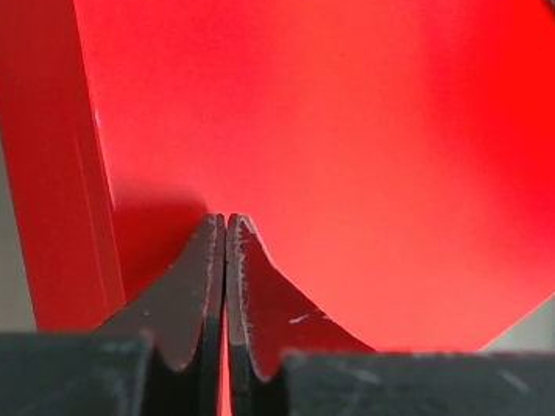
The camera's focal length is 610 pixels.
the point at (50, 31) distance to camera (centimeters): 13.4
lens-to-point at (395, 103) distance (centimeters): 19.9
camera depth of the point at (412, 284) (centimeters): 21.3
estimated depth of the point at (290, 131) (centimeters): 16.9
the point at (434, 209) compared to the point at (351, 148), nearer: point at (351, 148)
real distance the point at (412, 284) to the point at (351, 148) (centimeters): 5.6
